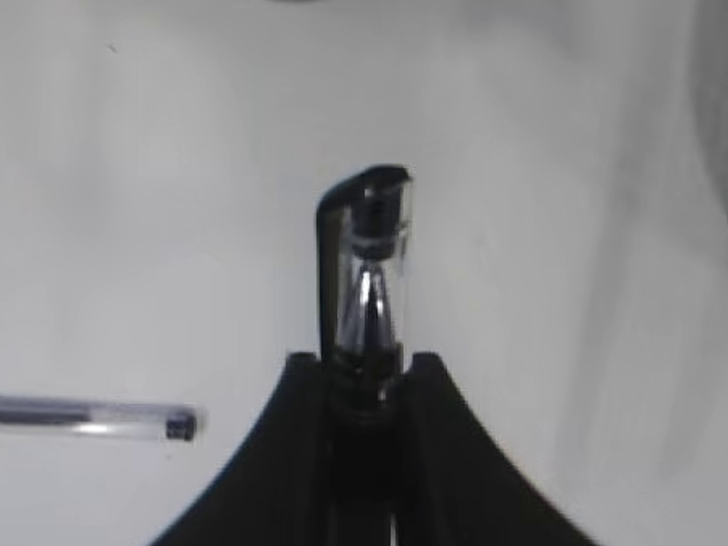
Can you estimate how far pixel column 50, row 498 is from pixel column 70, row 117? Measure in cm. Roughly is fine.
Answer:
Approximately 14 centimetres
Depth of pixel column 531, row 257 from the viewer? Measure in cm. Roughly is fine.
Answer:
Approximately 27 centimetres
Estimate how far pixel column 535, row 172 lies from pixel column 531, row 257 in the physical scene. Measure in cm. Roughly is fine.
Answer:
Approximately 3 centimetres
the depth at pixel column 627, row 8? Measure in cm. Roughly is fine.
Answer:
Approximately 25 centimetres
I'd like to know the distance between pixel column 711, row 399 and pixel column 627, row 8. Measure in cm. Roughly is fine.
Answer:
Approximately 13 centimetres
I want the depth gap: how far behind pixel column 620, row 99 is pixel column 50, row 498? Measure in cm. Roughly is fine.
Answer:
Approximately 4 centimetres
